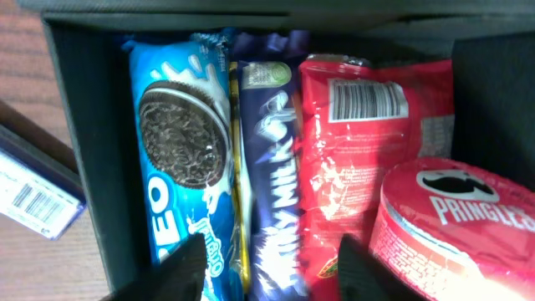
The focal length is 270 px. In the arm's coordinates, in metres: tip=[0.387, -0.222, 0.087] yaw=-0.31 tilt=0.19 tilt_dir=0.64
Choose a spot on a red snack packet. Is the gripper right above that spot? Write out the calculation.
Red snack packet: pixel (351, 159)
Where the gripper would land: (258, 194)
Gap right in the image ≈ 0.049 m
Gap up in the image ≈ 0.016 m
Image right, in the arm's axes = (cos(yaw), sin(yaw)) = (cos(-0.31), sin(-0.31)) = (0.952, -0.305)
Image up, in the arm's axes = (-sin(yaw), cos(yaw)) = (0.305, 0.952)
Move = gap right × image right + gap up × image up = 0.049 × (0.952, -0.305) + 0.016 × (0.305, 0.952) = (0.052, 0.000) m
New position = tip + move = (0.387, -0.222) + (0.052, 0.000) = (0.439, -0.222) m
Length of the move = √(0.052² + 0.000²) = 0.052 m
Lined up (within 0.02 m)? 0.052 ≥ 0.02, so no
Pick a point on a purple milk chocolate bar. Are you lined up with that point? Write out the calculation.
Purple milk chocolate bar: pixel (272, 168)
Where the gripper would land: (258, 194)
Gap right in the image ≈ 0.007 m
Gap up in the image ≈ 0.014 m
Image right, in the arm's axes = (cos(yaw), sin(yaw)) = (cos(-0.31), sin(-0.31)) = (0.952, -0.305)
Image up, in the arm's axes = (-sin(yaw), cos(yaw)) = (0.305, 0.952)
Move = gap right × image right + gap up × image up = 0.007 × (0.952, -0.305) + 0.014 × (0.305, 0.952) = (0.011, 0.011) m
New position = tip + move = (0.387, -0.222) + (0.011, 0.011) = (0.398, -0.211) m
Length of the move = √(0.011² + 0.011²) = 0.016 m
Lined up (within 0.02 m)? 0.016 < 0.02, so yes
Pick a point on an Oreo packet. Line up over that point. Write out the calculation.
Oreo packet: pixel (180, 142)
Where the gripper would land: (258, 194)
Gap right in the image ≈ -0.034 m
Gap up in the image ≈ 0.029 m
Image right, in the arm's axes = (cos(yaw), sin(yaw)) = (cos(-0.31), sin(-0.31)) = (0.952, -0.305)
Image up, in the arm's axes = (-sin(yaw), cos(yaw)) = (0.305, 0.952)
Move = gap right × image right + gap up × image up = -0.034 × (0.952, -0.305) + 0.029 × (0.305, 0.952) = (-0.024, 0.038) m
New position = tip + move = (0.387, -0.222) + (-0.024, 0.038) = (0.363, -0.184) m
Length of the move = √((-0.024)² + 0.038²) = 0.045 m
Lined up before moving (within 0.02 m)? 0.045 ≥ 0.02, so no
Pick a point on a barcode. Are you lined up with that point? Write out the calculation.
Barcode: pixel (33, 191)
Where the gripper would land: (258, 194)
Gap right in the image ≈ -0.129 m
Gap up in the image ≈ -0.011 m
Image right, in the arm's axes = (cos(yaw), sin(yaw)) = (cos(-0.31), sin(-0.31)) = (0.952, -0.305)
Image up, in the arm's axes = (-sin(yaw), cos(yaw)) = (0.305, 0.952)
Move = gap right × image right + gap up × image up = -0.129 × (0.952, -0.305) + (-0.011) × (0.305, 0.952) = (-0.126, 0.029) m
New position = tip + move = (0.387, -0.222) + (-0.126, 0.029) = (0.261, -0.193) m
Length of the move = √((-0.126)² + 0.029²) = 0.129 m
Lined up (within 0.02 m)? 0.129 ≥ 0.02, so no
